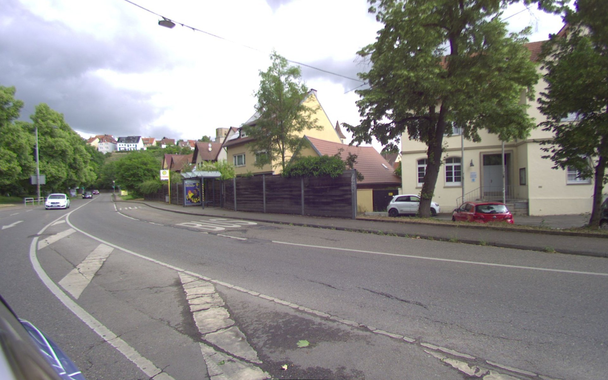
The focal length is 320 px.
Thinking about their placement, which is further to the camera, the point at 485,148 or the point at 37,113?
the point at 37,113

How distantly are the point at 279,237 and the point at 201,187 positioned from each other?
1380 centimetres

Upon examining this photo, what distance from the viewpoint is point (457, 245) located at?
802cm

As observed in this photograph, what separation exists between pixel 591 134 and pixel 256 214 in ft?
44.9

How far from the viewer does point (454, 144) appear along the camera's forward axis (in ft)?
76.8

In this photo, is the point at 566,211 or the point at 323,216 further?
the point at 566,211

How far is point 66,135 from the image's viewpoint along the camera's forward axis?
51.5 m

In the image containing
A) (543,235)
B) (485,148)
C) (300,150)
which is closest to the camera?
(543,235)

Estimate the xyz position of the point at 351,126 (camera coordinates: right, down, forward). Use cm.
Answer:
(246, -287, 1505)

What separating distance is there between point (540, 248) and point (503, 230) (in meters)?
2.27

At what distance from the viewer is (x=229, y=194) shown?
2105 cm

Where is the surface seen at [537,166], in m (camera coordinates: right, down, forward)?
(14.68, -1.33, 19.46)

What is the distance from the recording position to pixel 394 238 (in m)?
9.27

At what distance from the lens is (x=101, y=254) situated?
7796mm

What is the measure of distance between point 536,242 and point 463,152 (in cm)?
1473

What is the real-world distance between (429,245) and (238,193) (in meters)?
13.4

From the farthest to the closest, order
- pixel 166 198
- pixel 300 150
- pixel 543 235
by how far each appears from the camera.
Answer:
1. pixel 166 198
2. pixel 300 150
3. pixel 543 235

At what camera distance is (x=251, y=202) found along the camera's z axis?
60.6 feet

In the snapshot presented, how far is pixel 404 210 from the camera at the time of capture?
22.4 meters

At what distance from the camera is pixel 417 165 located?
24.6 metres

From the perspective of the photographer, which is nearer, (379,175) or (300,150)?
(300,150)

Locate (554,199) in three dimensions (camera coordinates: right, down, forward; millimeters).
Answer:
(15405, 625, 19118)

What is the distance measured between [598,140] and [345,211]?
26.8 feet
